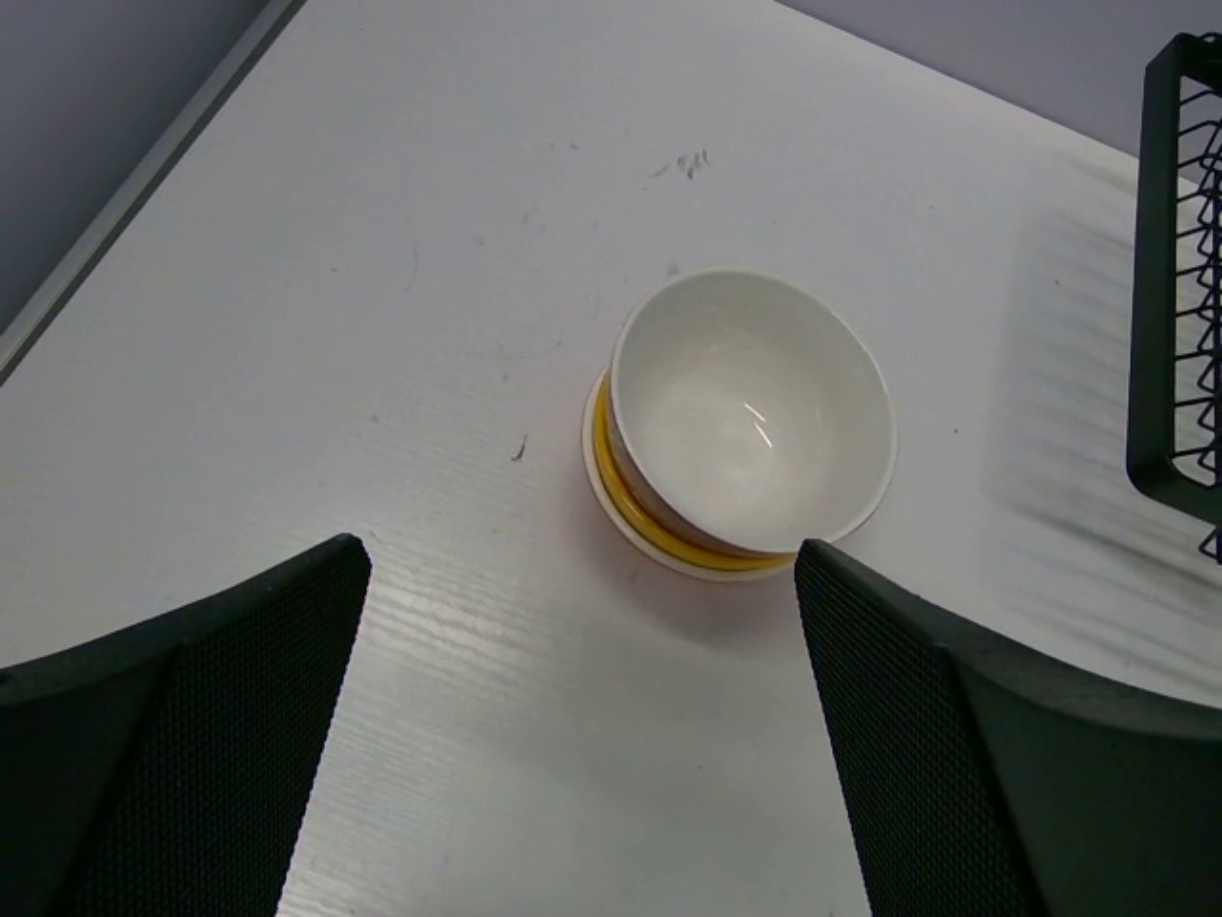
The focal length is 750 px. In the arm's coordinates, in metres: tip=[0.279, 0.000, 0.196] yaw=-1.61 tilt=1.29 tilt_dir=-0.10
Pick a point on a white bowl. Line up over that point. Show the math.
White bowl: at (753, 415)
Spot straight below the gripper: (503, 675)
Error right in the picture ≈ 0.096 m
Error up in the picture ≈ 0.107 m
Picture right, in the arm's axes = (cos(yaw), sin(yaw)) = (cos(-1.61), sin(-1.61)) = (-0.039, -0.999)
Picture up, in the arm's axes = (-sin(yaw), cos(yaw)) = (0.999, -0.039)
Move = error right · picture right + error up · picture up = 0.096 · (-0.039, -0.999) + 0.107 · (0.999, -0.039) = (0.103, -0.100) m
New position = tip + move = (0.279, 0.000) + (0.103, -0.100) = (0.382, -0.100) m
Length of the move = √(0.103² + (-0.100)²) = 0.144 m
Lined up already (within 0.02 m)? 0.144 ≥ 0.02, so no
